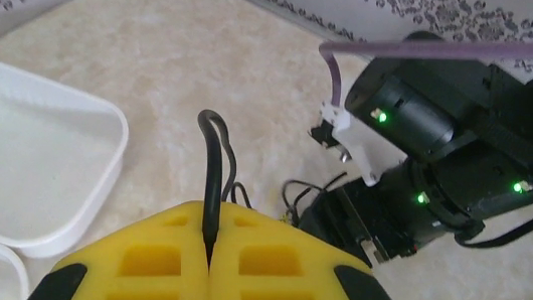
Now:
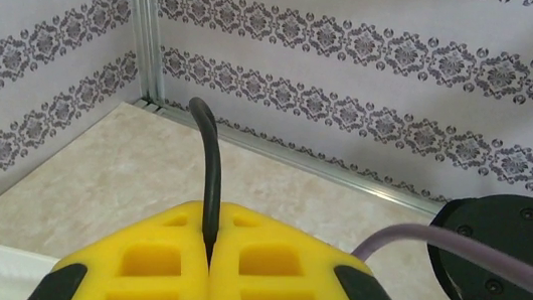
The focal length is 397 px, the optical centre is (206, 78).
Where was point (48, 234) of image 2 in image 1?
[65, 70]
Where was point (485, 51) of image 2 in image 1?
out of view
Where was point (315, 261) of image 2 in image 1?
on the gripper
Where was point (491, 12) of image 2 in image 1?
out of view
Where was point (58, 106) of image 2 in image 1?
out of view
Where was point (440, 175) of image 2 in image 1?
hidden
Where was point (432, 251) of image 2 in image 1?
moved
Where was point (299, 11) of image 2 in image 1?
out of view
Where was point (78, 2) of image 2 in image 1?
out of view
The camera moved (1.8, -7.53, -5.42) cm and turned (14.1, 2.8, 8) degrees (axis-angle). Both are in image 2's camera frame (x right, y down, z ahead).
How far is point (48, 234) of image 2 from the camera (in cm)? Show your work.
In image 1: (65, 70)
Lens distortion: small
Corrected for the turn = (65, 70) rotated by (-14.1, -2.8, -8) degrees = (45, 192)
Disparity in y = 192 - 234 = -42 px
Pixels from centre = 192 - 78 = 114 px
Depth = (focal length * move down - pixels from centre * move ahead) / disparity = (397 * (-7.53) - 114 * (-5.42)) / (-42) = (-2989.41 - (-617.88)) / (-42) = -2371.53 / (-42) = 56.5 cm
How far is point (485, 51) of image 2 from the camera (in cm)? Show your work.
In image 1: out of view, so can't triangulate
Estimated depth ~ 52.1 cm
